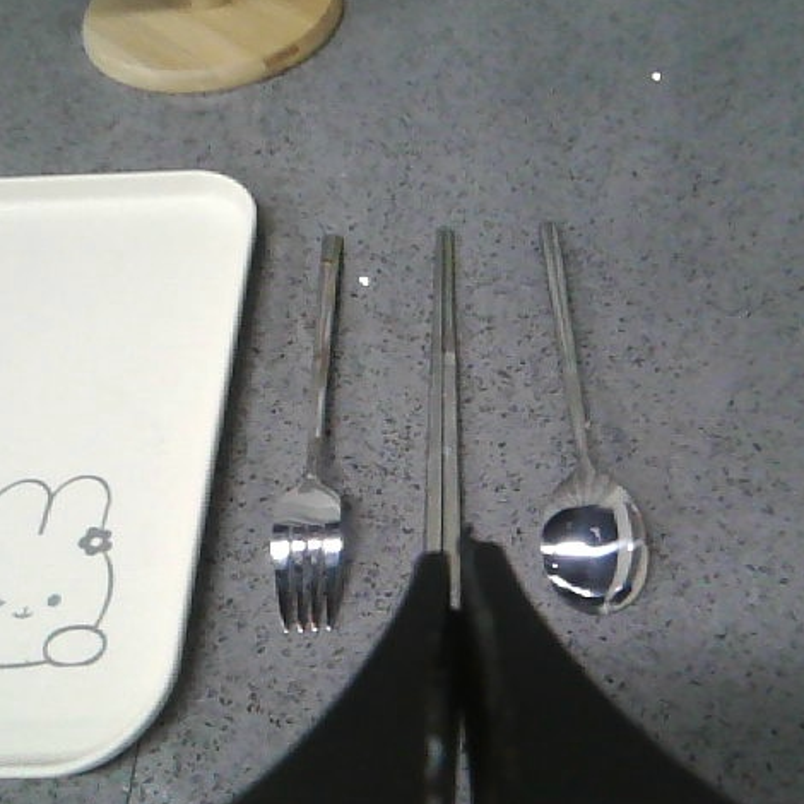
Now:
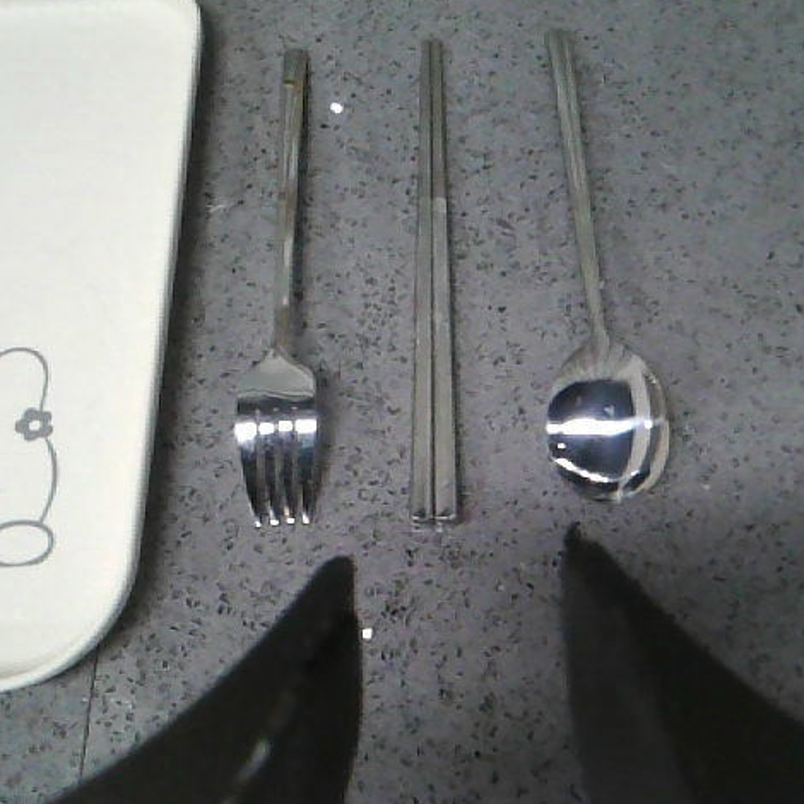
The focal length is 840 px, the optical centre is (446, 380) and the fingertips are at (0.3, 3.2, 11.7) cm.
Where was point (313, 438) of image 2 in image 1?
[338, 554]
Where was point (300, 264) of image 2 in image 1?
[330, 406]
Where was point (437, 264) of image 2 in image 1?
[447, 406]
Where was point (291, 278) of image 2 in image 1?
[323, 418]
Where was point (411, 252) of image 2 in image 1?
[425, 396]
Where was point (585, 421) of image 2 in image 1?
[576, 544]
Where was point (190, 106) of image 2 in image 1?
[243, 280]
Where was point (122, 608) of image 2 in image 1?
[164, 703]
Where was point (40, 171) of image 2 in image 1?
[114, 331]
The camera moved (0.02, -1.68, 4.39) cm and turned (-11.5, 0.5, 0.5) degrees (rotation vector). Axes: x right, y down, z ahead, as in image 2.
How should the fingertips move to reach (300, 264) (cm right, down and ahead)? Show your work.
Match in image 1: (330, 406)
Lens distortion: small
Without the rotation = (330, 406) rotated by (11.5, -0.5, -0.5) degrees = (320, 237)
Shift in y = 237 − 264 = -27 px
Pixels from centre = 237 − 380 = -143 px
Depth = (focal length × move down − pixels from centre × move ahead) / shift = (840 × (-1.68) − (-143) × 4.39) / (-27) = (-1411.2 − (-627.77)) / (-27) = -783.43 / (-27) = 29.0 cm
Right of the camera = (x − centre x) × depth / focal length = (300 − 446) × 29.0 / 840 = -5.0 cm
Down from the camera = (y − centre y) × depth / focal length = (264 − 380) × 29.0 / 840 = -4.0 cm
Offset = (right, down, depth) − fingertips = (-5.0, -4.0, 29.0) − (0.3, 3.2, 11.7) = (-5.3, -7.2, 17.3) cm
If I closed now, would that point be between the fingertips? no
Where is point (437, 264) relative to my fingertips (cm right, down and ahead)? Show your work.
Match in image 1: (447, 406)
Lens distortion: small
Without the rotation = (447, 406) rotated by (11.5, -0.5, -0.5) degrees = (439, 236)
Shift in y = 236 − 264 = -28 px
Pixels from centre = 236 − 380 = -144 px
Depth = (focal length × move down − pixels from centre × move ahead) / shift = (840 × (-1.68) − (-144) × 4.39) / (-28) = (-1411.2 − (-632.16)) / (-28) = -779.04 / (-28) = 27.8 cm
Right of the camera = (x − centre x) × depth / focal length = (437 − 446) × 27.8 / 840 = -0.3 cm
Down from the camera = (y − centre y) × depth / focal length = (264 − 380) × 27.8 / 840 = -3.8 cm
Offset = (right, down, depth) − fingertips = (-0.3, -3.8, 27.8) − (0.3, 3.2, 11.7) = (-0.6, -7.0, 16.1) cm
If I closed now, would that point be between the fingertips? no
